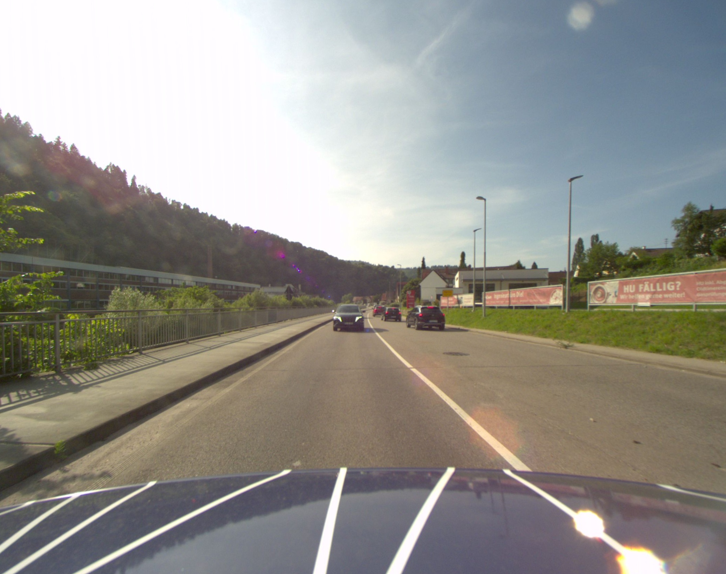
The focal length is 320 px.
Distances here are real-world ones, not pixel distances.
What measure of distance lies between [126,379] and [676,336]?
1326cm

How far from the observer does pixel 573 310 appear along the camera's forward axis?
13325mm

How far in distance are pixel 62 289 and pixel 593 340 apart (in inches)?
2987

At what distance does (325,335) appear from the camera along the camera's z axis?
16.8 meters

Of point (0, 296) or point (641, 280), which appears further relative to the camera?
point (641, 280)

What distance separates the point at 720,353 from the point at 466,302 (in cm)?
1760

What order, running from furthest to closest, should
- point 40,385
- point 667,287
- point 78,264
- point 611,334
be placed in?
1. point 78,264
2. point 667,287
3. point 611,334
4. point 40,385

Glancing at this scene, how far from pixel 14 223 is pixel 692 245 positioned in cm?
7713

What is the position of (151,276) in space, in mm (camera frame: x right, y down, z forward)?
(-53584, -2529, 77040)

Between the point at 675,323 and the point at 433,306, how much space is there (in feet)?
33.6

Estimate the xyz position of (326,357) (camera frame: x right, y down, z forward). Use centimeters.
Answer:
(-121, 227, 1006)

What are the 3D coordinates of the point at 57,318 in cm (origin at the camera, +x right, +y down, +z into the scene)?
(-614, 62, 595)

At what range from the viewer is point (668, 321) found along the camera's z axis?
9536mm

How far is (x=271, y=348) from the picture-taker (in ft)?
35.2

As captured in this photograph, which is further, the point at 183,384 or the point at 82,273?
the point at 82,273

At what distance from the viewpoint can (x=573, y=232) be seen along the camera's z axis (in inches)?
587

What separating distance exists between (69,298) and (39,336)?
68.9 metres

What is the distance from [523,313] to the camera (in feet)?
52.0

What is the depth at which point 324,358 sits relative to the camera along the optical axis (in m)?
9.82

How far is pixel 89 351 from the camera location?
710 cm

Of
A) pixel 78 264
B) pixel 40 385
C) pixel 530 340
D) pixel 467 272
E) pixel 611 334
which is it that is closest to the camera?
pixel 40 385

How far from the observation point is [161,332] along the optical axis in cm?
930

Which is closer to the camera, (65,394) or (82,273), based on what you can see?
(65,394)
